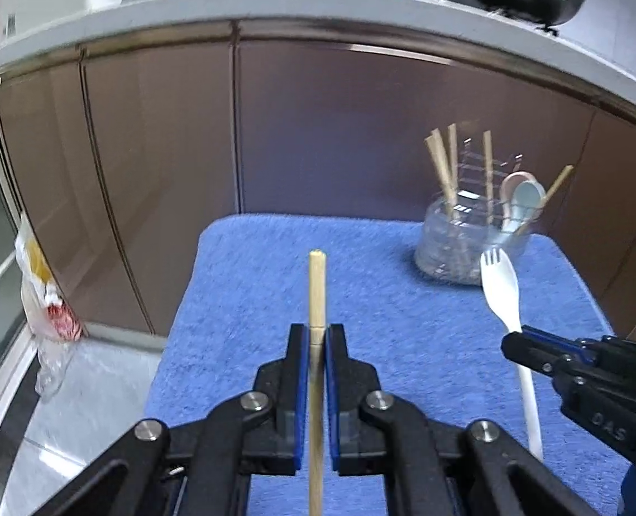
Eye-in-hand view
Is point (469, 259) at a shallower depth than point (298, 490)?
no
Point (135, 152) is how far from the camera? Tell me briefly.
Depth: 472 millimetres.
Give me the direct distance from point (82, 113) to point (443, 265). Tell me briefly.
Just about 591 millimetres.
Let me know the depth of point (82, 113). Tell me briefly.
Its depth is about 424 millimetres.
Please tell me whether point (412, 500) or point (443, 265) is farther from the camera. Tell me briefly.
Point (443, 265) is further.
